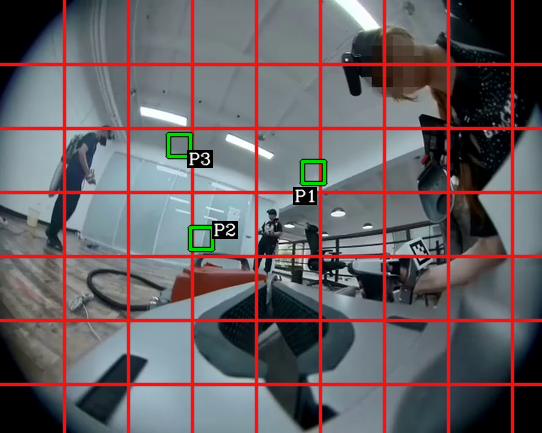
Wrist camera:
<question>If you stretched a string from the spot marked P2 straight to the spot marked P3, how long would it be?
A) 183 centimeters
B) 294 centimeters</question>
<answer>B</answer>
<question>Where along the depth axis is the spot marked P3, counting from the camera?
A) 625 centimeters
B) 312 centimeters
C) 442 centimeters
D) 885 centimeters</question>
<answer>B</answer>
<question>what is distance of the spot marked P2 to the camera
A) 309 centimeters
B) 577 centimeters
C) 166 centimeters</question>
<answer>A</answer>
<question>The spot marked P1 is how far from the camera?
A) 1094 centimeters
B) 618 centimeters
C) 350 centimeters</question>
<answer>C</answer>
